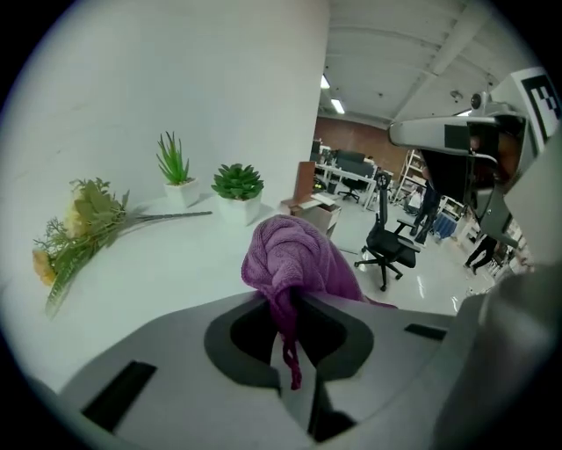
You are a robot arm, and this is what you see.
Estimate the distance that separates point (x=396, y=250) and point (x=290, y=141). In inches, please.
=> 55.4 inches
Checking: how far is point (x=262, y=175) from my camera right now, in inches?
=> 28.6 inches
Checking: how far is point (x=327, y=172) from my camera right now, in inches?
=> 118.9 inches
what's the real distance point (x=262, y=175) to point (x=294, y=103)
In inches, please.
=> 21.8 inches
Work out how far point (x=363, y=201) is from point (x=327, y=172). In inches, please.
=> 52.3 inches
For this image, is the camera closer to point (x=290, y=141) or not, when compared with point (x=396, y=250)? Reply YES or NO.
=> YES
Which object lies further away from the lens, point (x=363, y=201) or point (x=285, y=205)?
=> Point (x=363, y=201)
